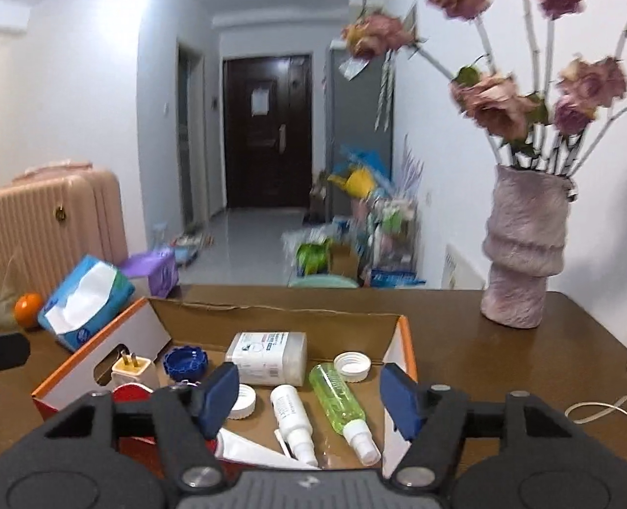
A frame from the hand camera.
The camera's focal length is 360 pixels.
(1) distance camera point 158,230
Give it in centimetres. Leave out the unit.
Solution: 294.0
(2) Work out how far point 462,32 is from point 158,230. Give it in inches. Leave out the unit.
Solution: 106.2
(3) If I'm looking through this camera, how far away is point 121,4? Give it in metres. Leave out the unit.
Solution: 2.119
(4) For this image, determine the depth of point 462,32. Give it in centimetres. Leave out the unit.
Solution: 114.9
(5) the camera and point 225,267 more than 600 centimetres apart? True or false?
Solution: False.
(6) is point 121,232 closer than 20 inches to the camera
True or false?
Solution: False.
